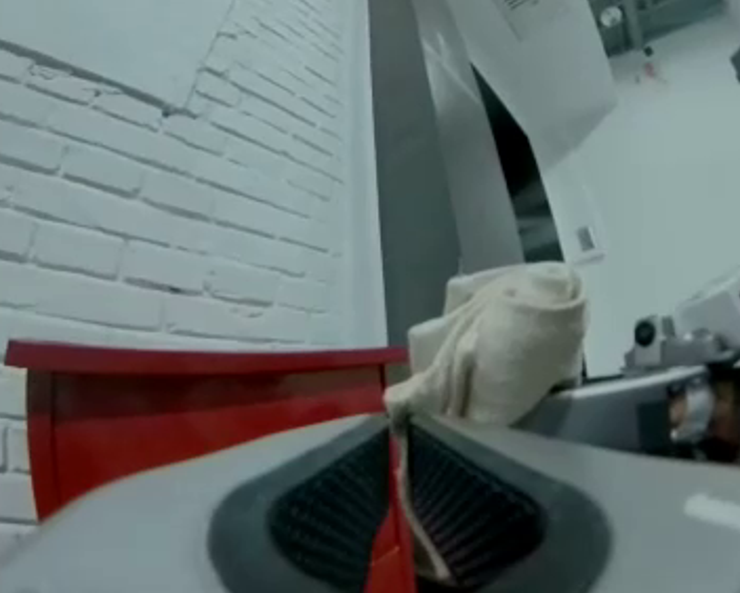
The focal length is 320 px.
Please tell me the depth of the spot at pixel x=539, y=396 as seen from the camera. Use metres.
0.114 meters.
Which is closer to the camera if you compare the spot at pixel x=186, y=55 and the spot at pixel x=415, y=135?
The spot at pixel x=186, y=55.
How far back from the lens is the spot at pixel x=402, y=114, in metres?
0.726 meters.
